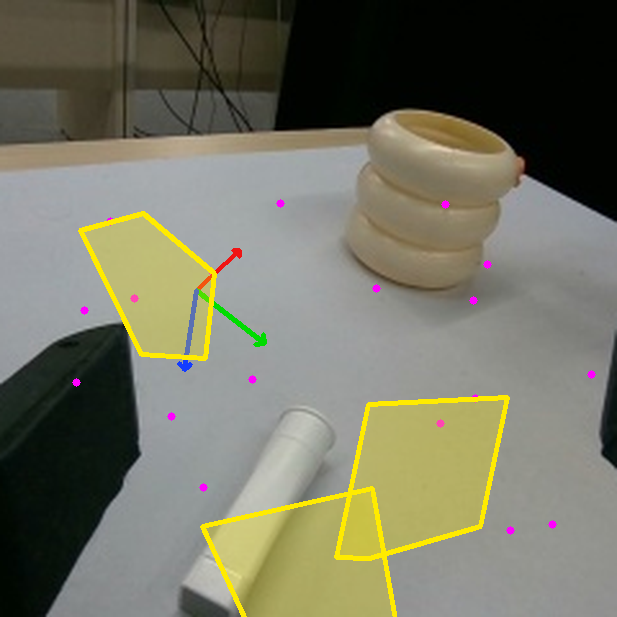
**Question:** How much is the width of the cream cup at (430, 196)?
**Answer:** Close to 0.097 m.

